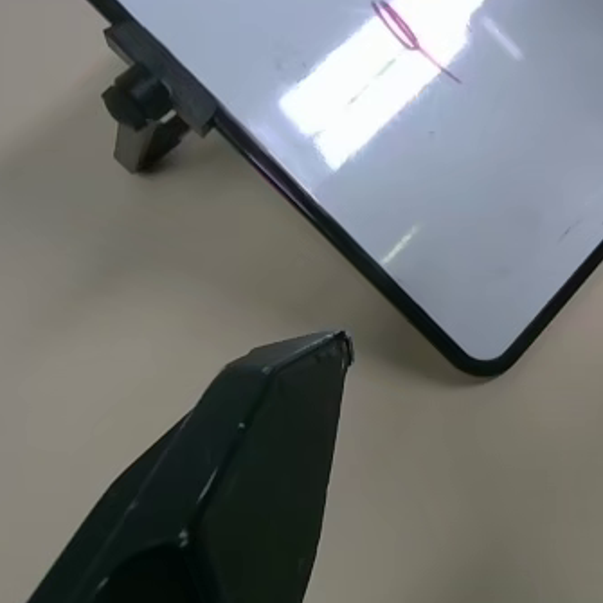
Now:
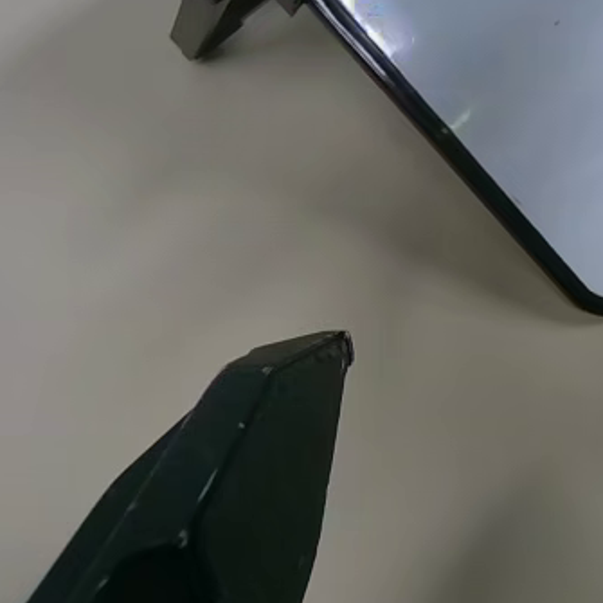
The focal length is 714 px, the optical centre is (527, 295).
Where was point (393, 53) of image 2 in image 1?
[290, 166]
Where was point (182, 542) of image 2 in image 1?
on the gripper
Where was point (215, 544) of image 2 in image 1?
on the gripper
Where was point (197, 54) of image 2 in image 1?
[138, 169]
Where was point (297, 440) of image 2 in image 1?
on the gripper
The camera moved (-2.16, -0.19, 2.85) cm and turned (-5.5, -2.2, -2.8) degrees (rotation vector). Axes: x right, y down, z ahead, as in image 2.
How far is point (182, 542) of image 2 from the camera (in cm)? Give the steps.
Match in image 1: it moves with the camera, so can't triangulate
Estimated depth: about 5.8 cm
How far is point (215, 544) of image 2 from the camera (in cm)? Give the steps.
Match in image 1: it moves with the camera, so can't triangulate
Estimated depth: about 6.1 cm
